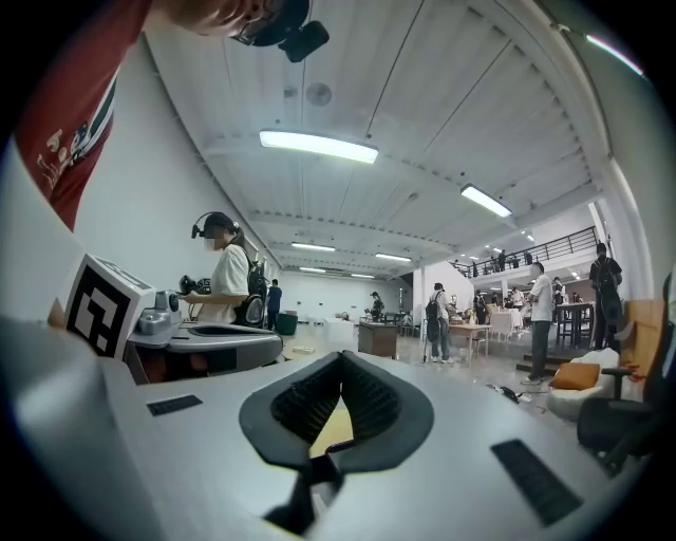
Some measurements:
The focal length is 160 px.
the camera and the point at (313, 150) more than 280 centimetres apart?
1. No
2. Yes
1

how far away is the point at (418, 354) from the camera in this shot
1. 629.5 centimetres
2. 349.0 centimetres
2

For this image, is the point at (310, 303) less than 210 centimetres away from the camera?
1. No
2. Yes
1

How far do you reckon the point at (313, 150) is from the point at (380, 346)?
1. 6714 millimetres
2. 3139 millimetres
2

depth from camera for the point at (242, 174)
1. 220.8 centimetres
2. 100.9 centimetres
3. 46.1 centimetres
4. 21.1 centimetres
1

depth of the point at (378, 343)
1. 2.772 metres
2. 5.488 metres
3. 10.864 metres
1

